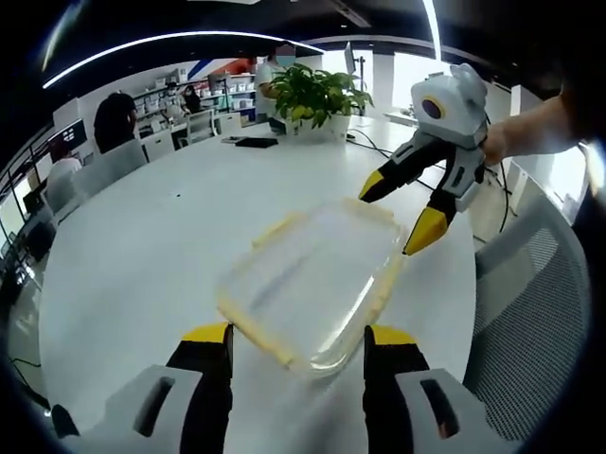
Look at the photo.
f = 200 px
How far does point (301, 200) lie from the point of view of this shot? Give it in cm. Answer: approx. 36.2cm
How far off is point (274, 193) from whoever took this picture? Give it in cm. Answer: approx. 38.3cm
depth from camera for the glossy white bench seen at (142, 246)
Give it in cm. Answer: approx. 26.8cm
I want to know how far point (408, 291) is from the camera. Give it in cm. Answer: approx. 20.3cm
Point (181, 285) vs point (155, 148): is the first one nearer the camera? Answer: yes
